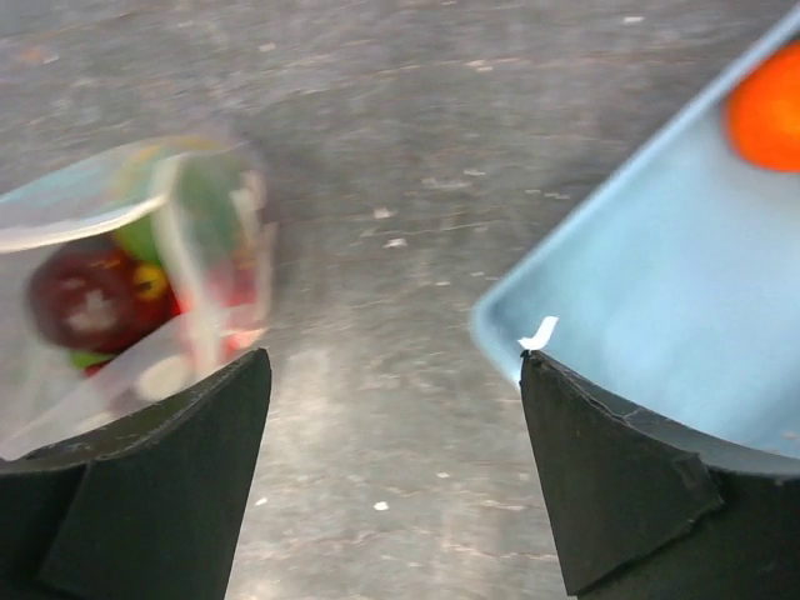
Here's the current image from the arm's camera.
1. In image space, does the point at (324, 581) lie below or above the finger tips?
below
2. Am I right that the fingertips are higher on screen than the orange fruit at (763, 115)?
no
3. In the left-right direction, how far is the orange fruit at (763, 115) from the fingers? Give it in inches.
9 in to the right
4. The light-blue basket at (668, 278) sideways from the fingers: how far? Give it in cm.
19 cm to the right
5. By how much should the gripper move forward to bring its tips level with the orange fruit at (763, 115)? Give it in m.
0.18 m
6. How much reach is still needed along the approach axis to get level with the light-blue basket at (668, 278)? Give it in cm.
14 cm
